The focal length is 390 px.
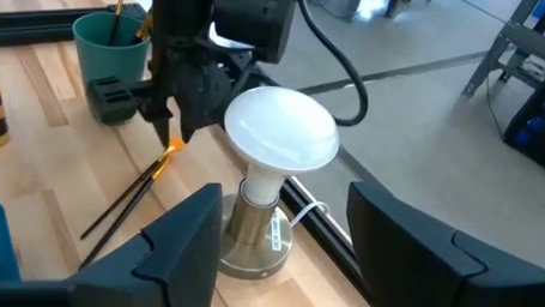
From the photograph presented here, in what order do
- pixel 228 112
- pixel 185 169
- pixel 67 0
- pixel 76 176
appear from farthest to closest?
pixel 67 0, pixel 185 169, pixel 76 176, pixel 228 112

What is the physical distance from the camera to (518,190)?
2.12 metres

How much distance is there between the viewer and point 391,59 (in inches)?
117.77

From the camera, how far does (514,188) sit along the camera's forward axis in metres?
2.12

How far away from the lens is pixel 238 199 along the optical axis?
0.38m

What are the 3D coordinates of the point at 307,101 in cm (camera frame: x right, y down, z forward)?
(2.9, -4.5, 33.3)

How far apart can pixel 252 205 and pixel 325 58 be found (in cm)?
254.1

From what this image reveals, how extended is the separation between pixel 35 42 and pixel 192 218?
2.120ft

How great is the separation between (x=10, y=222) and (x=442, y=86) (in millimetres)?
2929

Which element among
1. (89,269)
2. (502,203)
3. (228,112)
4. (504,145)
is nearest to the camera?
(89,269)

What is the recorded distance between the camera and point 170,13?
1.130 feet

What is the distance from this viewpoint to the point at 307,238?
44.7 centimetres

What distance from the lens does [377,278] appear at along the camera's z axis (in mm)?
90

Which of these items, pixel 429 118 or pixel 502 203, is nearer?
pixel 502 203

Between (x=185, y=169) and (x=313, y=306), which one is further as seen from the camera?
(x=185, y=169)

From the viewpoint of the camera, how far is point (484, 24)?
13.502 feet

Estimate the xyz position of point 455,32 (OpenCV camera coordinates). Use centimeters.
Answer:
(174.6, -115.0, 372.1)

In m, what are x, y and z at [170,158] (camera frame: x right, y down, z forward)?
(-0.127, 0.006, 0.481)

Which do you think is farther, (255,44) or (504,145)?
(504,145)

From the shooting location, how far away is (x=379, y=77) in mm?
2727

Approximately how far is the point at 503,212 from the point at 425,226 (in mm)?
2189

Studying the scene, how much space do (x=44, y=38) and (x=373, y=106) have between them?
2.08 metres

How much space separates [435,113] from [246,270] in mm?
2431
